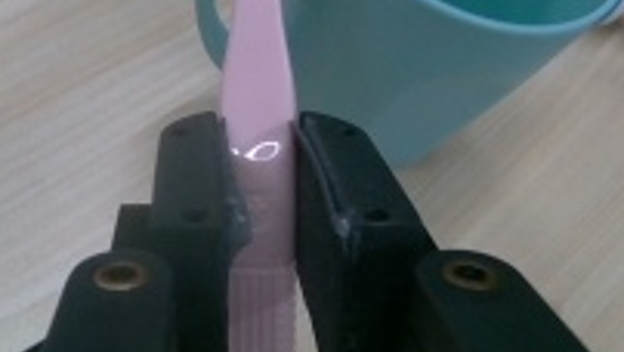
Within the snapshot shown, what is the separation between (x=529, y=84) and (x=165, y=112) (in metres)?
0.16

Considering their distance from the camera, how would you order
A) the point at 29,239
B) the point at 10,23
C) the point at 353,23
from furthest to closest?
the point at 10,23 > the point at 29,239 > the point at 353,23

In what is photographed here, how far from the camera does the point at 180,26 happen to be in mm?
259

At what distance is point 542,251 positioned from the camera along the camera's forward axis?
0.876 ft

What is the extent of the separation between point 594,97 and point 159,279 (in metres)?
0.28

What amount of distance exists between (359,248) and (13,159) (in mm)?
176

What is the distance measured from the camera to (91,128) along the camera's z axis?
22.8cm

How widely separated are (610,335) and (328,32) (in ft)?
0.51

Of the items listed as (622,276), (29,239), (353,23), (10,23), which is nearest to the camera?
(353,23)

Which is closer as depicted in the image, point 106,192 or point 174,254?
point 174,254

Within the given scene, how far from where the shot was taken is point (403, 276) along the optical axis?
0.08 m

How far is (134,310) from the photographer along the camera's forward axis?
6.2 centimetres

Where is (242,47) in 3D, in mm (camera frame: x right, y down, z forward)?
(-9, -17, 88)

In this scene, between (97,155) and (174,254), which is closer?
(174,254)

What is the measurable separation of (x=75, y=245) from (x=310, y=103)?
0.09 m

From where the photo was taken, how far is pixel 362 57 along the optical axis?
0.19 metres

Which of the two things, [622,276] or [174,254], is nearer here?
[174,254]

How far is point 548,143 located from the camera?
11.49 inches

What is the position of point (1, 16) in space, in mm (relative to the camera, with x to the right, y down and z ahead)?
(-117, -60, 235)

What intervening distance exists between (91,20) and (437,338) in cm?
21.8

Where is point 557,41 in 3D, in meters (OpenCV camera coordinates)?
(0.059, -0.033, 0.175)

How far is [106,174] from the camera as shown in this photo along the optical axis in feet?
0.73

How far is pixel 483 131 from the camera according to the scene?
0.28 m
